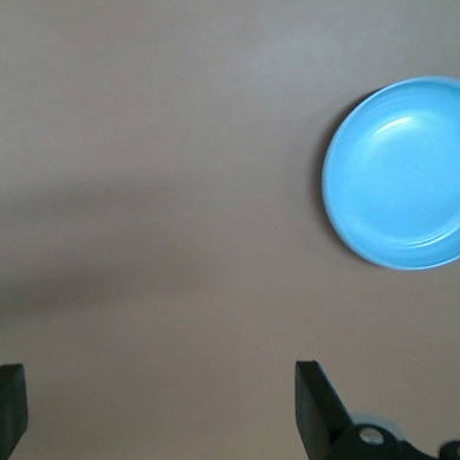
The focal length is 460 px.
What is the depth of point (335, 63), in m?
0.464
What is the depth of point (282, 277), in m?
0.504
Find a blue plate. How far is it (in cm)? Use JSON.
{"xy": [421, 168], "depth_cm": 48.0}
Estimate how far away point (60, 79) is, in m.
0.465
